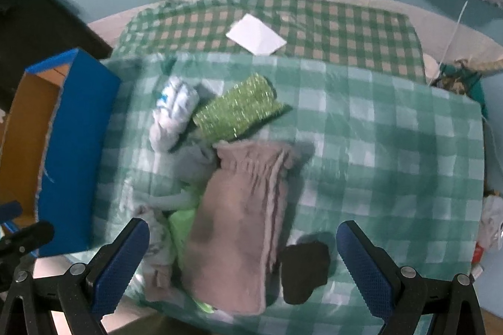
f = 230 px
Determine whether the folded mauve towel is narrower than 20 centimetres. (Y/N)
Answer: Y.
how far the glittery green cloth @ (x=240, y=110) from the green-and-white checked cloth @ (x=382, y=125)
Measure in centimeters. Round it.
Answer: 19
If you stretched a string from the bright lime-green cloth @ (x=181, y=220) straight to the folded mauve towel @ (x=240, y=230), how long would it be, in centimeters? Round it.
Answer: 9
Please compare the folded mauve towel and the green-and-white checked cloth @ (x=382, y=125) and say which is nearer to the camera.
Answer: folded mauve towel
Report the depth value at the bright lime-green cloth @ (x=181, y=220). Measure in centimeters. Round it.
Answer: 26
